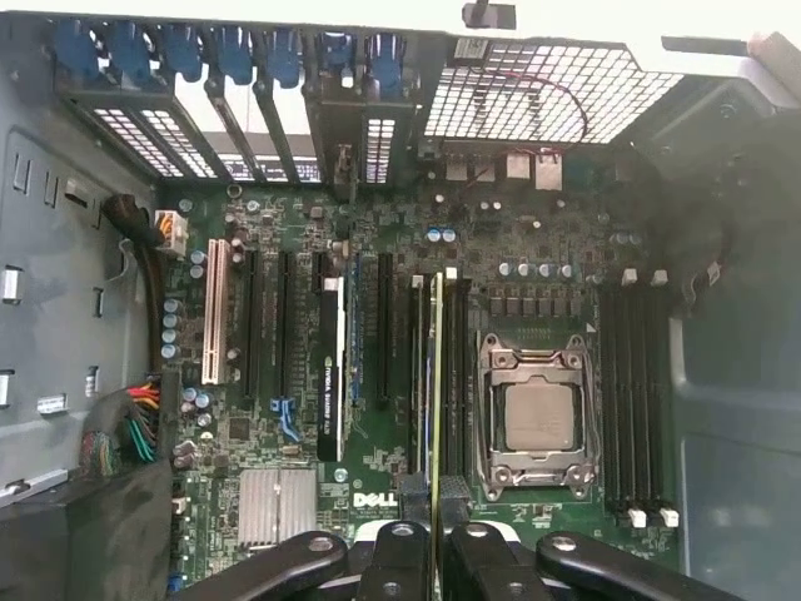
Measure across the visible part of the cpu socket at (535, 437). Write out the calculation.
Physical size ≈ 8.3 cm
Edges: (533, 351), (537, 486)
Apparent size = sqrt((537 - 533)^2 + (486 - 351)^2) = 135 px
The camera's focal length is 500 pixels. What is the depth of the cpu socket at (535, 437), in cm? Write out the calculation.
Distance = focal length * physical size / apparent size = 500 * 8.3 / 135 = 30.7 cm
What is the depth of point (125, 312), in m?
0.270
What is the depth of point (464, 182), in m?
0.315
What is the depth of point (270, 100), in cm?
21.4
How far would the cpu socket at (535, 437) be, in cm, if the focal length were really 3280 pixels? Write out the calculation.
Distance = focal length * physical size / apparent size = 3280 * 8.3 / 135 = 201.7 cm
